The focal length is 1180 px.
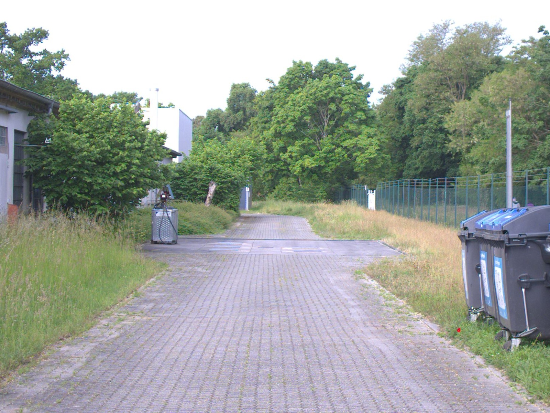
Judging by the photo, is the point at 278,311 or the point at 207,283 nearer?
the point at 278,311

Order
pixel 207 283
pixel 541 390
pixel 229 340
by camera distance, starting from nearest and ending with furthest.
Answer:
1. pixel 541 390
2. pixel 229 340
3. pixel 207 283

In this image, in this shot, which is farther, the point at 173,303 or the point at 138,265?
the point at 138,265

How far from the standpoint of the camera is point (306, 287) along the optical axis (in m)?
21.7

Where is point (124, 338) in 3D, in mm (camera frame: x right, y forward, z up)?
(-1676, 13185, -1457)

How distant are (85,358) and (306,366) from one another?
86.6 inches

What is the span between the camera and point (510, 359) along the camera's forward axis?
1106cm

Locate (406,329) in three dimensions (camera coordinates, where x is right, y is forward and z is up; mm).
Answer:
(1703, 15213, -1573)

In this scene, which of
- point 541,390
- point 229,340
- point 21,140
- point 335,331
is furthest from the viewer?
point 21,140

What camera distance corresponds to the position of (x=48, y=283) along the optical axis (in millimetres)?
15871

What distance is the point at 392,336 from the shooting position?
14.2 metres

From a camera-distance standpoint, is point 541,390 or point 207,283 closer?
point 541,390

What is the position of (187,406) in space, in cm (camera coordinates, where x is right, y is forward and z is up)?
(-67, 902, -152)

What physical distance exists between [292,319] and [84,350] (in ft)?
14.2

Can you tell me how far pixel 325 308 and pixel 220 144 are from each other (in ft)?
191

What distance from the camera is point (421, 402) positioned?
9.23 m

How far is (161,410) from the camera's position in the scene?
880 cm

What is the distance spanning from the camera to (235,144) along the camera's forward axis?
76.3m

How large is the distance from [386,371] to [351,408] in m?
2.16

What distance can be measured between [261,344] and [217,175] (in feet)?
169

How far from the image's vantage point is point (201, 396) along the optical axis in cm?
949

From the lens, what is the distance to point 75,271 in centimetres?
1603

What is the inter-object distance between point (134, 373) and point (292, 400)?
2.07 metres
